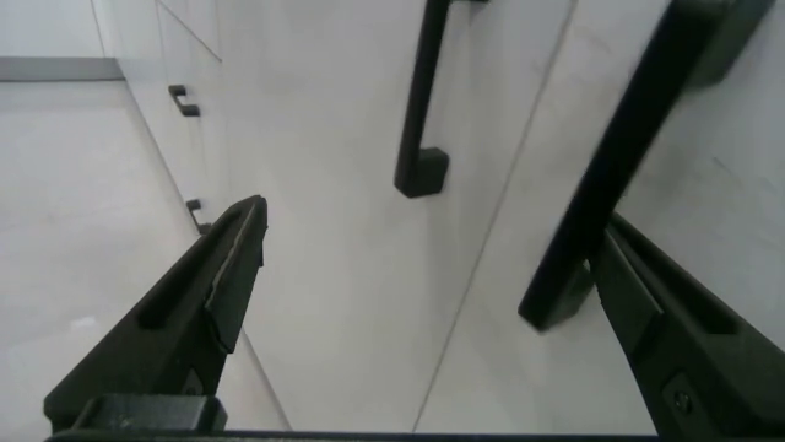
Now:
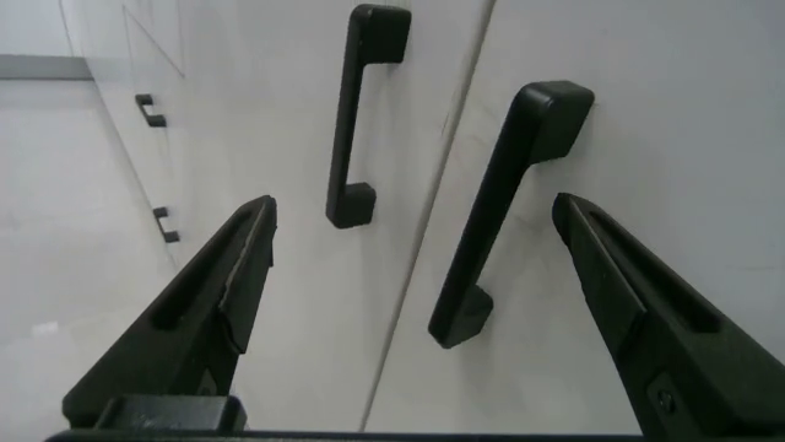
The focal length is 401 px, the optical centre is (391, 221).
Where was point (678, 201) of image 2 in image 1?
out of view
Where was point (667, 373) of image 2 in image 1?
on the gripper
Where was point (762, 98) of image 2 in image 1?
out of view
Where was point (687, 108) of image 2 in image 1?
out of view
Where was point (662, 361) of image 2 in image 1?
on the gripper
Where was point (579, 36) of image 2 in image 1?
out of view
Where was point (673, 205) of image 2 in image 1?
out of view
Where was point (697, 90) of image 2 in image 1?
out of view
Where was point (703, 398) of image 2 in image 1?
on the gripper
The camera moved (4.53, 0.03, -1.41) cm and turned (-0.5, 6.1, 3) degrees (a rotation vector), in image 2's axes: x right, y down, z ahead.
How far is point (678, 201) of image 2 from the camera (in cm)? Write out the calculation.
Match in image 1: out of view, so can't triangulate
Depth ≈ 10.4 cm
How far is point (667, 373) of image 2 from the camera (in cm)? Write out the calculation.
Match in image 1: it moves with the camera, so can't triangulate
Depth ≈ 7.7 cm
